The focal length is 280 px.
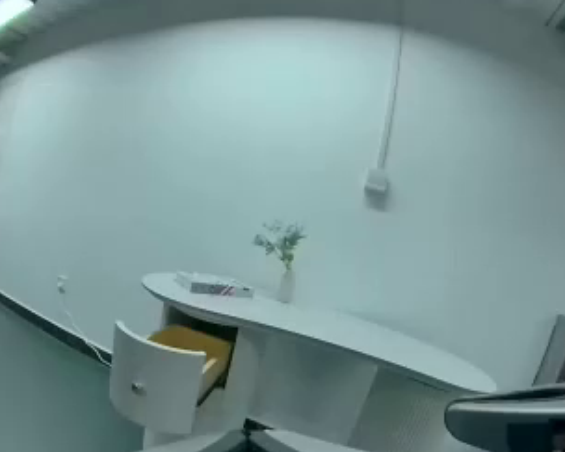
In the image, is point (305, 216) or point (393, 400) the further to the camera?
point (305, 216)

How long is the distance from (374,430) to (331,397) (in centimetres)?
37.6

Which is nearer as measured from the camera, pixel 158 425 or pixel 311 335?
pixel 158 425

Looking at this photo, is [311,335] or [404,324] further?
[404,324]

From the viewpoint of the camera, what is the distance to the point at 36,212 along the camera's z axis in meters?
1.638

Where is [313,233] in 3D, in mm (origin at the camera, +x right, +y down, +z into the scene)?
(135, 31, 1256)

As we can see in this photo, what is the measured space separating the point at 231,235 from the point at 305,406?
0.875 m

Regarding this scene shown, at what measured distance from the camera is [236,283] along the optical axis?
0.989 m

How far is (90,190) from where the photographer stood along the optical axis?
60.81 inches

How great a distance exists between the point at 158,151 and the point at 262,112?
1.951 feet

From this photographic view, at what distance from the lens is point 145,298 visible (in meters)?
1.353

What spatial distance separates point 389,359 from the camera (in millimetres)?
645

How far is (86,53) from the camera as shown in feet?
5.834

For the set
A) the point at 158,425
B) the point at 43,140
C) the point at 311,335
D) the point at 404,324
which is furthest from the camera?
the point at 43,140

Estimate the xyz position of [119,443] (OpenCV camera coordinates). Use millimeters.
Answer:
(-676, 890, 817)

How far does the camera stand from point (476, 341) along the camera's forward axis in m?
1.057

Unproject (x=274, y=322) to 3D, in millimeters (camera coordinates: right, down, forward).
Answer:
(-19, 255, 715)

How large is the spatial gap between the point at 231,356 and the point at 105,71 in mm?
2048

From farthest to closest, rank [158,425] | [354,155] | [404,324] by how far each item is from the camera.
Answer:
[354,155], [404,324], [158,425]

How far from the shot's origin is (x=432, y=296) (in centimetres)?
112.5

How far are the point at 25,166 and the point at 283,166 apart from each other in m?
2.067

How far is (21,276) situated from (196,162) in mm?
1679

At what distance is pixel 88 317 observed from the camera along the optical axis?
141.1cm
